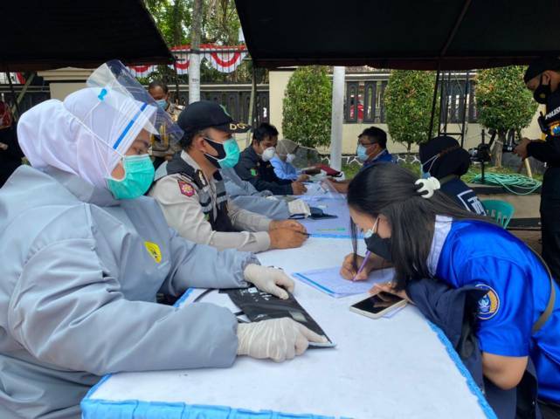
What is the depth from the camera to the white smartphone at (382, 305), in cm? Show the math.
Edge pixels: (349, 308), (407, 301)
Actual size across the line of sight ≈ 18.1 cm
Size in the image = √((407 - 349)² + (308 - 301)²) = 58 px
Focal length ≈ 460 px
Distance = focal length × actual size / size in the image = 460 × 18.1 / 58 = 143.6 cm
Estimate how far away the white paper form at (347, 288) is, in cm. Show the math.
Edge pixels: (292, 276), (393, 276)
Actual size across the line of sight ≈ 36.7 cm
Size in the image = 393 - 292 = 101 px
Distance = focal length × actual size / size in the image = 460 × 36.7 / 101 = 167.1 cm
